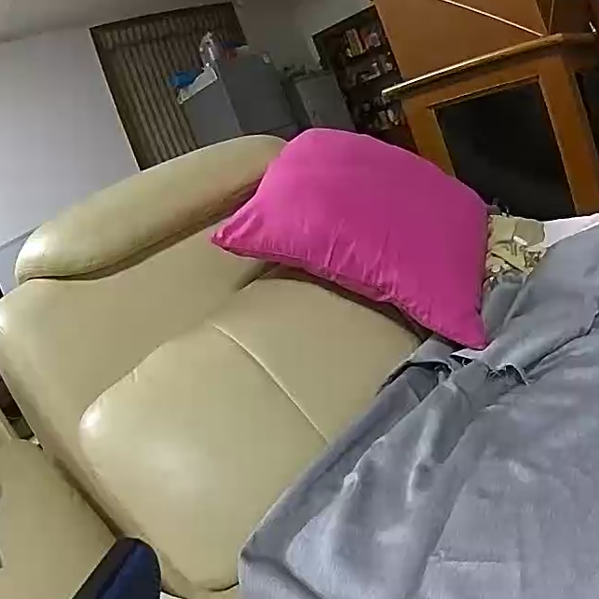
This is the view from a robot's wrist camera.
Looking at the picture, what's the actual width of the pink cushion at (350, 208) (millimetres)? About 365 mm.
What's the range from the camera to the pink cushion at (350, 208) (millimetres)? About 771 mm.
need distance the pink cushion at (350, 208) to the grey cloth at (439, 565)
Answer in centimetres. About 49.4 cm.
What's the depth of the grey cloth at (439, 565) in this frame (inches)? About 20.6 in.
